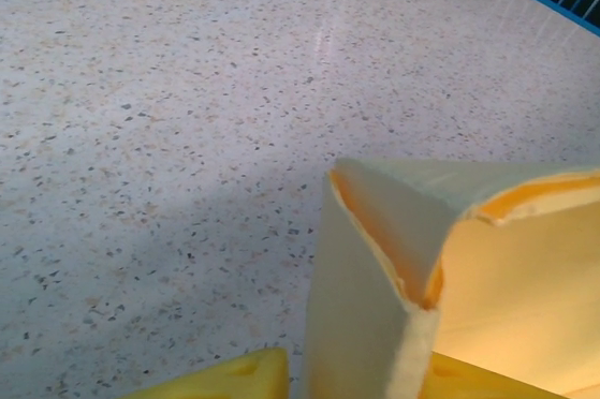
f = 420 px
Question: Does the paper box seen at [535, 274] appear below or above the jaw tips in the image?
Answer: Above

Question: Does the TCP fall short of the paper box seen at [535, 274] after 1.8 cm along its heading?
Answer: Yes

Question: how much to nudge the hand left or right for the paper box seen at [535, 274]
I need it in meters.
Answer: 0.059 m right

